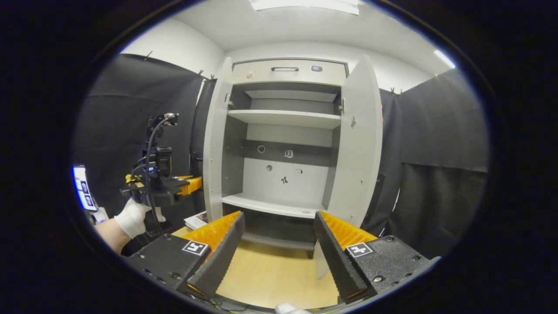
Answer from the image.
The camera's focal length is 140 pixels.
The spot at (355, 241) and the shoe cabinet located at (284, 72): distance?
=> 65.1 cm
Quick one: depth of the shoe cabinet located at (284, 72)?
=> 49.0 cm
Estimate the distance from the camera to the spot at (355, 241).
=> 7.8 cm
